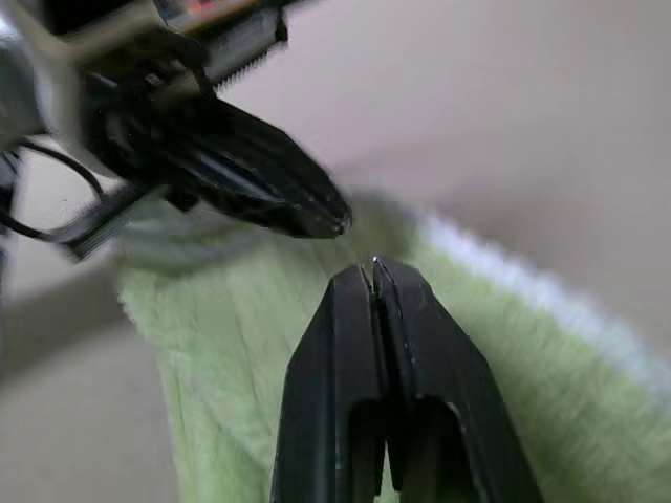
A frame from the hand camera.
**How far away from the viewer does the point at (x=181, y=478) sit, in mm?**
roughly 128mm

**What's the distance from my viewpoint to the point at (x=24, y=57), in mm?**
roughly 123mm

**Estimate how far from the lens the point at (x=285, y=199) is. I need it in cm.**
roughly 12.5cm

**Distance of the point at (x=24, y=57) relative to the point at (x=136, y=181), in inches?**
roughly 1.9in

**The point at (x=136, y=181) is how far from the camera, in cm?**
roughly 14.8cm

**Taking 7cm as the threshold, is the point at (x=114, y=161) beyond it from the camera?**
yes

